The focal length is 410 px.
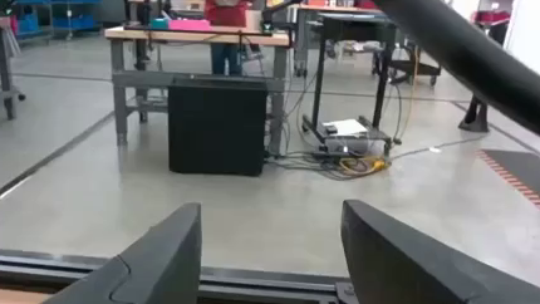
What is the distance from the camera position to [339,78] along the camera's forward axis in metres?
4.734

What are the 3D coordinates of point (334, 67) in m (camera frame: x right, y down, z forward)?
(0.767, -1.019, 5.006)

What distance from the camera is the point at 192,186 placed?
2468 mm

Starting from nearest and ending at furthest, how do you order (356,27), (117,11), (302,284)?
(302,284), (356,27), (117,11)

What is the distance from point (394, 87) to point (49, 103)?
11.455 ft

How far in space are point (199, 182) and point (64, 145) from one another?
3.800 feet

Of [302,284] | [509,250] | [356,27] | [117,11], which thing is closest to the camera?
[302,284]

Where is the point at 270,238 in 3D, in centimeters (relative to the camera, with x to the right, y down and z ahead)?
(-0.1, 41.8, 200.5)

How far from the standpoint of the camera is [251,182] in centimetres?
255.1

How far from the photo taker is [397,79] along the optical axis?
413.2cm

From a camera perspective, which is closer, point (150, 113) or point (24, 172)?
point (24, 172)

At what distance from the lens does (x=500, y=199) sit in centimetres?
250.6

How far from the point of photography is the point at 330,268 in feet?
5.966

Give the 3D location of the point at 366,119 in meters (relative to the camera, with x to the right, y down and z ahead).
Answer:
(0.765, -0.258, 3.363)

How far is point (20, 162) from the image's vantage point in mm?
2579

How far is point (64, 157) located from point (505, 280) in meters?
3.018

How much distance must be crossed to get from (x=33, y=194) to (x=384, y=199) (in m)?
2.013

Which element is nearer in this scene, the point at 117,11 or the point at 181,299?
the point at 181,299

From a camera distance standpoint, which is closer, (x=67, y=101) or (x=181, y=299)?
(x=181, y=299)

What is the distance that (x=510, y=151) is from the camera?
3269mm

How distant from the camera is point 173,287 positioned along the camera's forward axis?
2.94 inches

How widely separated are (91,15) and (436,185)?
17.073ft

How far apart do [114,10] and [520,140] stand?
5153mm
